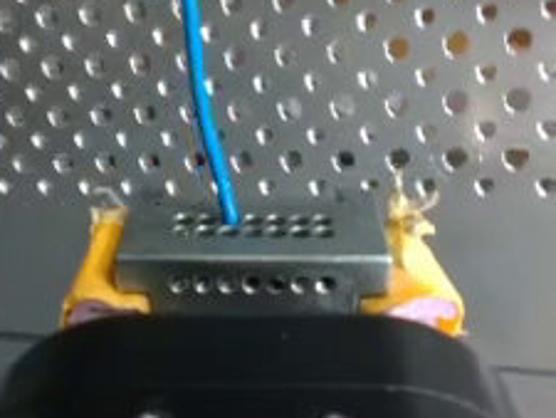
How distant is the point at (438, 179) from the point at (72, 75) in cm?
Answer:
15.1 cm
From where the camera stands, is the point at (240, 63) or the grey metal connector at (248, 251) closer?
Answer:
the grey metal connector at (248, 251)
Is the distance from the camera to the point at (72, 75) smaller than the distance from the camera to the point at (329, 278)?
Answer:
nope
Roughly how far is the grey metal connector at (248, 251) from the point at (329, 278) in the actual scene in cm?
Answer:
1.3 cm
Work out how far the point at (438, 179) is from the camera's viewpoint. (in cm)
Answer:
26.9 cm
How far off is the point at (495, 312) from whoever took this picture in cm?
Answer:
27.4 cm
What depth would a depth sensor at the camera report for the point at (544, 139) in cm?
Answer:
25.6 cm
